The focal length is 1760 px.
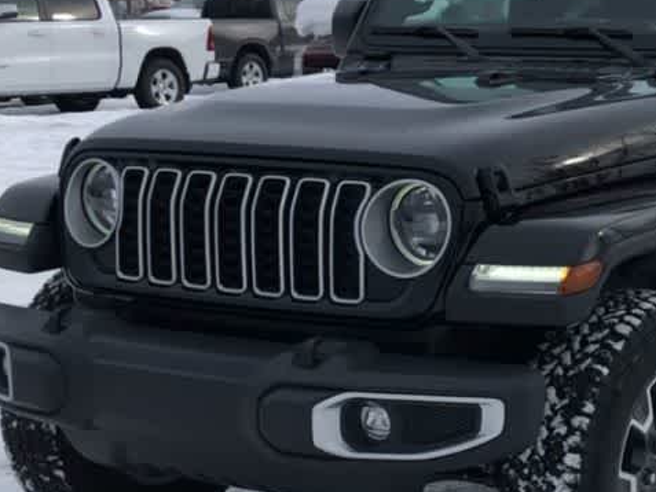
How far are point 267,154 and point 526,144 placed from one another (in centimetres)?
62

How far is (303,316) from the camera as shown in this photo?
4241 millimetres

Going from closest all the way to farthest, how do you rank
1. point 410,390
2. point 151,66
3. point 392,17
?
point 410,390, point 392,17, point 151,66

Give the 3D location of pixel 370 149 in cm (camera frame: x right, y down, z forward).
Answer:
(10, -23, 414)

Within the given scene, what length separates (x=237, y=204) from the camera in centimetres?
433

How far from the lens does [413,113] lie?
4419 millimetres

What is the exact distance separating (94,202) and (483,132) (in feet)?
3.73

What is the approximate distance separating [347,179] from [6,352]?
1.04 m

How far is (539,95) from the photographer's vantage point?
463 cm

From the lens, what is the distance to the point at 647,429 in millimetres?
4232

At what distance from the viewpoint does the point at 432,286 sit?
406cm

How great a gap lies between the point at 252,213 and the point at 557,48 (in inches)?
52.8

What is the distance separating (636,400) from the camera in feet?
13.5

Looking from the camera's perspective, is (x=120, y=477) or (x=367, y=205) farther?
(x=120, y=477)

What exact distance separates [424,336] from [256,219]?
0.50 m

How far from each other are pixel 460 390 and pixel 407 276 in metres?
0.34

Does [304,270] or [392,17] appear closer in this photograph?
[304,270]

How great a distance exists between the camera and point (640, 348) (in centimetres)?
410

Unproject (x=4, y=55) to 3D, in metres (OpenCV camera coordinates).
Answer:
(-3.83, -2.27, 21.72)

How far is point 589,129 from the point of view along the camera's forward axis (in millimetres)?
4319

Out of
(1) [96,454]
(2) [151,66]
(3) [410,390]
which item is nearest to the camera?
(3) [410,390]

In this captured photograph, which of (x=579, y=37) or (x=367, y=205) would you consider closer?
(x=367, y=205)

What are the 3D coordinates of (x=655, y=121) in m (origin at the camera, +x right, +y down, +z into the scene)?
(0.84, -0.32, 4.49)
